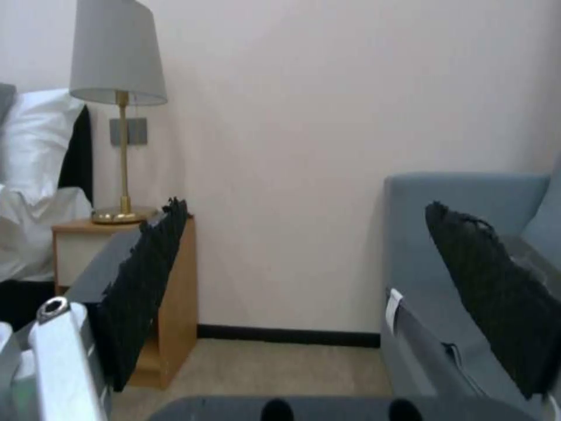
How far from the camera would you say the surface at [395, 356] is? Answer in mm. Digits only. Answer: 935
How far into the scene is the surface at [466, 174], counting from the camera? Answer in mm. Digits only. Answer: 1038
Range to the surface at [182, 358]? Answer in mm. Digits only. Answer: 1149
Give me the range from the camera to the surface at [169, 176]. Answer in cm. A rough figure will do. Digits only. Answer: 130
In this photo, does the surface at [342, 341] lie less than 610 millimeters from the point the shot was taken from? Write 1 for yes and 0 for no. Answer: 0
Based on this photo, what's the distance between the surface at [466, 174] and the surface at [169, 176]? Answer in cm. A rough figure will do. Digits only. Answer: 122
